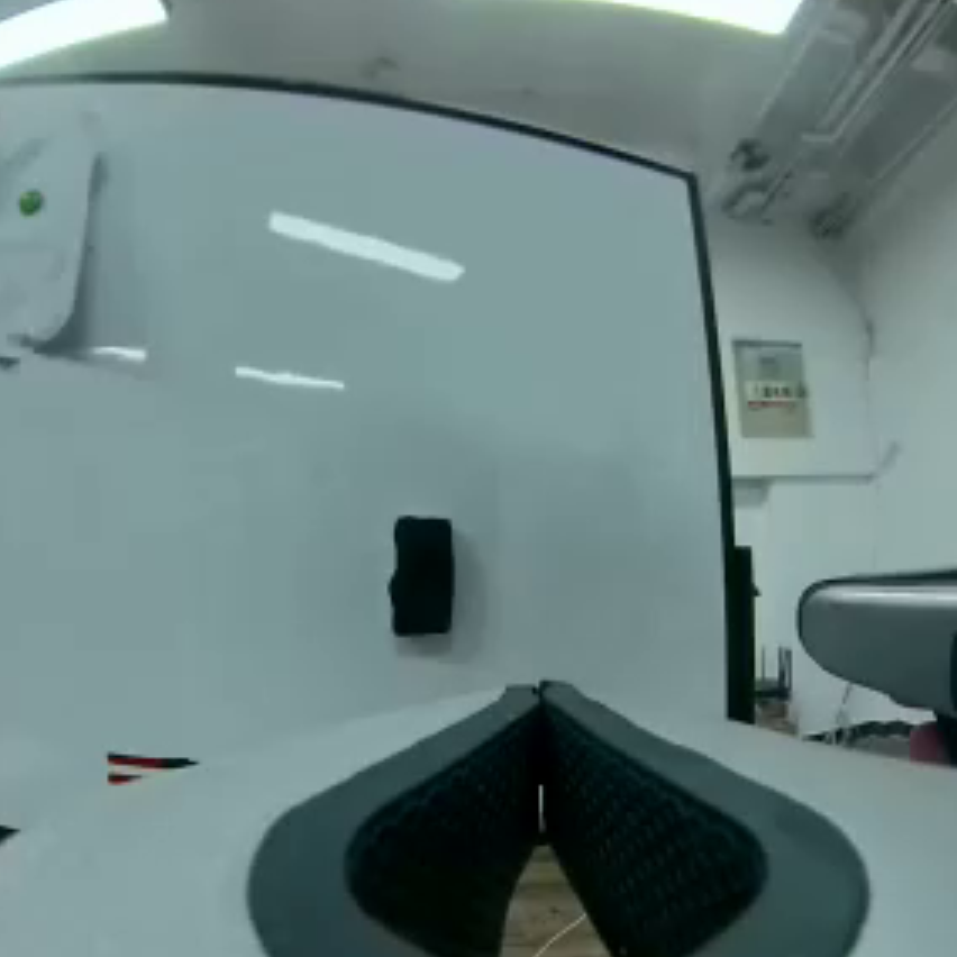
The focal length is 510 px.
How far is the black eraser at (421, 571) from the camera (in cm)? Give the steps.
Real size ≈ 11.5 cm
Edges: (421, 517), (421, 635)
Size in the image = 635 - 517 = 118 px
Distance from the camera = focal length * real size / size in the image = 510 * 11.5 / 118 = 49.7 cm
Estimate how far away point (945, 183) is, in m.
2.07
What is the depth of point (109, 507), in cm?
41.6
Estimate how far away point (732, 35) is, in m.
1.82
